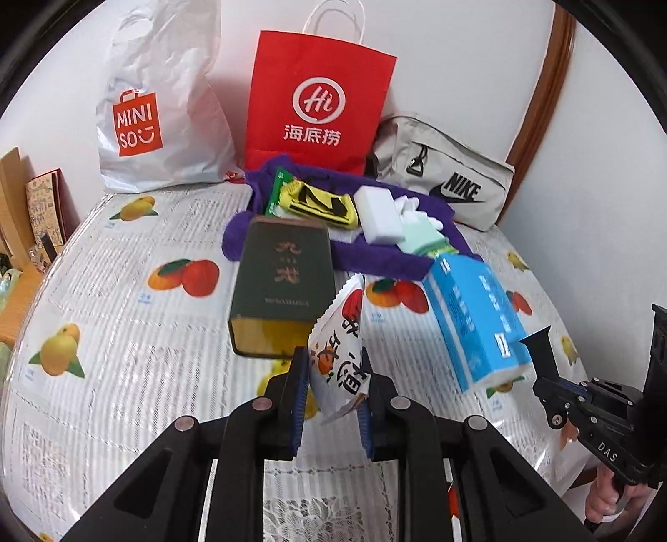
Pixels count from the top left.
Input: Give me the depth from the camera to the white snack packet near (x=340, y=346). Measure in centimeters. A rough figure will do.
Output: I'd say 10cm.
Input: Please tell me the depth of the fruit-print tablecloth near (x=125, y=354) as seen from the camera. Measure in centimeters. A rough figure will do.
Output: Depth: 17cm.
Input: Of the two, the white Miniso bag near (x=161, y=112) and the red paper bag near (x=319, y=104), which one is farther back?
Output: It's the red paper bag.
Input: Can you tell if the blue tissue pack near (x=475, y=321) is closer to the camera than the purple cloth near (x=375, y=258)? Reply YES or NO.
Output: YES
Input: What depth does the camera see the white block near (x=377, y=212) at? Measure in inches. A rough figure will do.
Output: Maybe 13in.
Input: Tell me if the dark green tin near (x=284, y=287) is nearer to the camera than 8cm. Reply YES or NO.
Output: NO
